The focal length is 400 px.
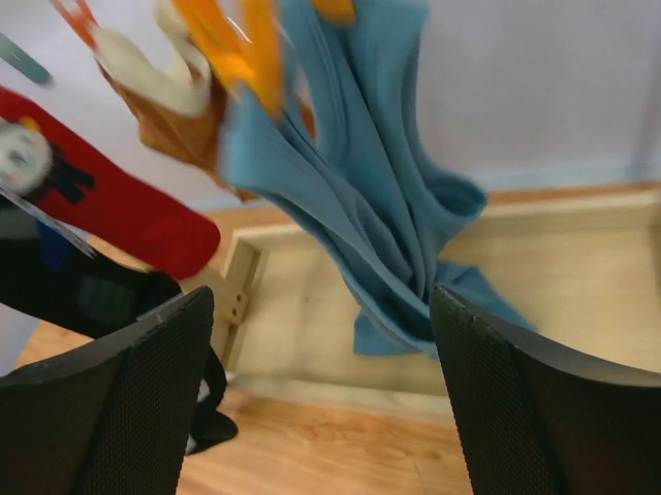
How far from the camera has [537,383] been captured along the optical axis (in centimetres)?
7.6

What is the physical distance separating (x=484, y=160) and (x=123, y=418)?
0.546m

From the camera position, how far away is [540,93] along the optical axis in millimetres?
443

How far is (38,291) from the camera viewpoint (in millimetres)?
321

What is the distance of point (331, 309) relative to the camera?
55.8 cm

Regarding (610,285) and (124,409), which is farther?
(610,285)

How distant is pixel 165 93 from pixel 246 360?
37.4 cm

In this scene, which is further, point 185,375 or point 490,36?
point 490,36

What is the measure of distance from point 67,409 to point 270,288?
0.561m

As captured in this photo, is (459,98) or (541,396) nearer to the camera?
(541,396)

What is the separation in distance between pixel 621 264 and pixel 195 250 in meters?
0.468

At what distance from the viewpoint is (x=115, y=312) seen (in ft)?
1.192

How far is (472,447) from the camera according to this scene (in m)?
0.111

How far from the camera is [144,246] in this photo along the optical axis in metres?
0.404

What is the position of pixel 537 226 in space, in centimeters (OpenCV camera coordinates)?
(25.3, -2.3, 47.5)

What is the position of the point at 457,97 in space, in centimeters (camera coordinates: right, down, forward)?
(15.5, -17.6, 47.1)

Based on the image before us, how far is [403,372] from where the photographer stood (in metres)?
0.469
